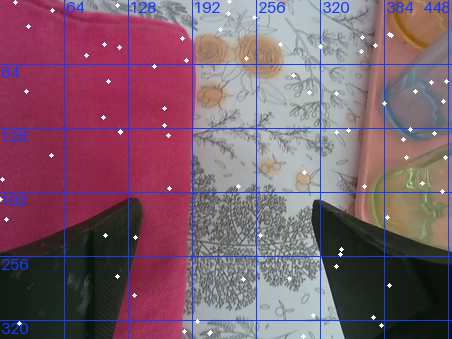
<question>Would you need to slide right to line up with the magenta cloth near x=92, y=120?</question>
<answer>no</answer>
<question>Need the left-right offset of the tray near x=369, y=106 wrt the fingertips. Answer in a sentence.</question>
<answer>The lateral move that lines the hand up with the tray near x=369, y=106 is 4.6 inches to the right.</answer>
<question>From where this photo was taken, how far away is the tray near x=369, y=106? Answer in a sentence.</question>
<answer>The camera depth at the tray near x=369, y=106 is 8.8 inches.</answer>
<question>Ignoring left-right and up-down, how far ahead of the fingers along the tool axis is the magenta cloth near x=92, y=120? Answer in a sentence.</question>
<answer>The along-axis distance from the fingertips to the magenta cloth near x=92, y=120 works out to 1.6 inches.</answer>
